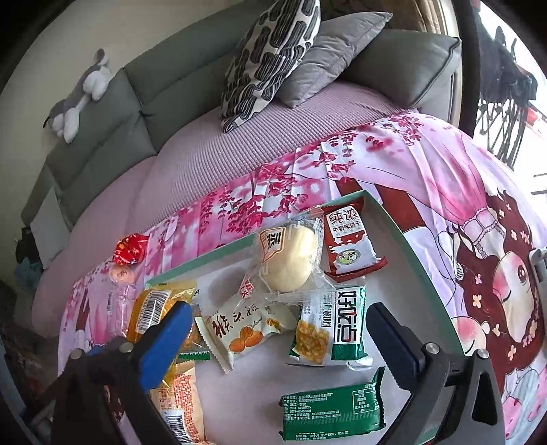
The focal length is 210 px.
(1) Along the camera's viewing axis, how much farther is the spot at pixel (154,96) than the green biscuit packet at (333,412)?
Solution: About 0.535 metres
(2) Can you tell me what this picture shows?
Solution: A black gripper reaches over a box of snack packets on a table with a colourful patterned cloth, with a sofa behind it.
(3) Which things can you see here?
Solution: Snack packets, a box, a patterned cloth, a sofa, cushions, a soft toy, a gripper
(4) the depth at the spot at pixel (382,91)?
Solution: About 0.351 metres
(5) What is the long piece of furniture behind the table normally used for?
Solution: Sitting on
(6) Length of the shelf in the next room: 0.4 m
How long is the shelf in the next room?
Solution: The shelf in the next room is 0.4 m long.
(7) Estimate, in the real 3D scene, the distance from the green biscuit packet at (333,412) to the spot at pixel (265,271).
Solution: About 0.119 metres
